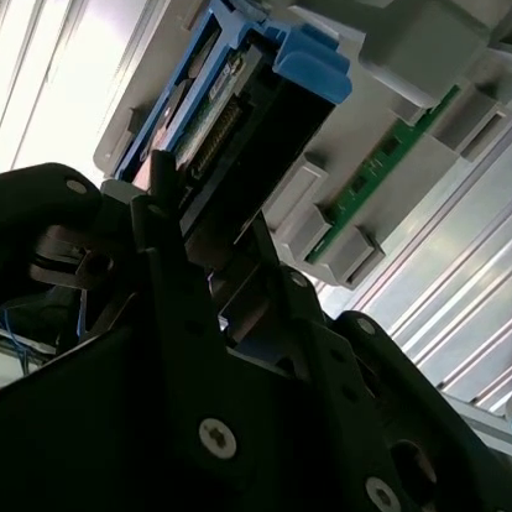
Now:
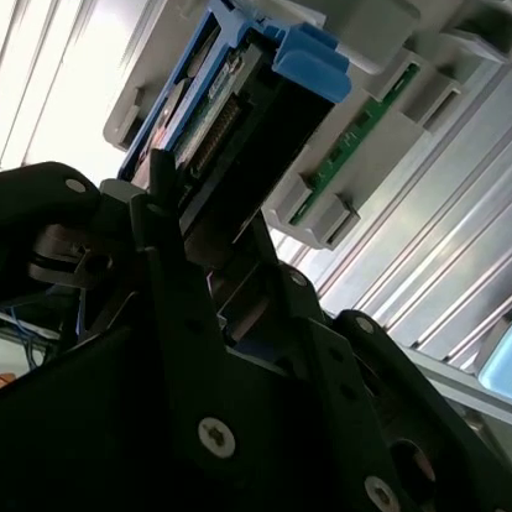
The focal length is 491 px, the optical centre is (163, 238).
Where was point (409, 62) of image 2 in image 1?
[453, 84]
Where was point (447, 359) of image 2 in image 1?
[474, 400]
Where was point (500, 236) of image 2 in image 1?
out of view
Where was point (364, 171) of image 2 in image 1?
[389, 201]
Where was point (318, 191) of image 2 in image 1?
[338, 225]
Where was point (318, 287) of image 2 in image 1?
hidden
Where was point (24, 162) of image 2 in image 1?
hidden
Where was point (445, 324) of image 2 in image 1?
[474, 365]
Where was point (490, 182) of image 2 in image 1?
out of view
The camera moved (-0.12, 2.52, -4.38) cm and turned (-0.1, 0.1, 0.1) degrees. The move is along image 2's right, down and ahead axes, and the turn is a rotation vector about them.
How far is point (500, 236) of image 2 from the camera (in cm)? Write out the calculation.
In image 1: out of view, so can't triangulate
Depth by eye ≈ 40.8 cm
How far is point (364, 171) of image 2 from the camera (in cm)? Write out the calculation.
In image 1: (389, 201)
Lens distortion: small
Without the rotation = (389, 201) rotated by (0.1, -0.1, -0.1) degrees = (388, 200)
Parallax in y = 200 - 171 = 29 px
Pixels from centre = 200 - 238 = -38 px
Depth = (focal length · move down - pixels from centre · move ahead) / parallax = (491 · 2.52 - (-38) · (-4.38)) / 29 = (1237.32 - 166.44) / 29 = 1070.88 / 29 = 36.9 cm
